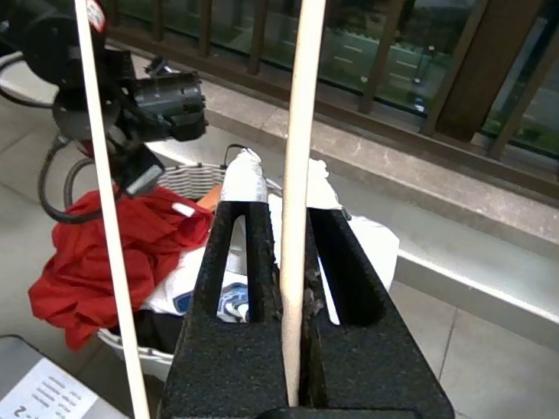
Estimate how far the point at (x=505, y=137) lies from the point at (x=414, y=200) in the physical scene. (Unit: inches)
Around 8 inches.

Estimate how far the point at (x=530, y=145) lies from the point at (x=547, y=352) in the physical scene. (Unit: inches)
Around 17 inches.

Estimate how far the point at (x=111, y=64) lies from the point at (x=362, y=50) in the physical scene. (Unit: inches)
Around 26 inches.

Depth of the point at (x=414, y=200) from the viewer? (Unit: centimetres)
About 97 centimetres from the camera.

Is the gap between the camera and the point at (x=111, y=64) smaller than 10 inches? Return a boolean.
False

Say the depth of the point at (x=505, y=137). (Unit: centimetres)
Looks like 91 centimetres.

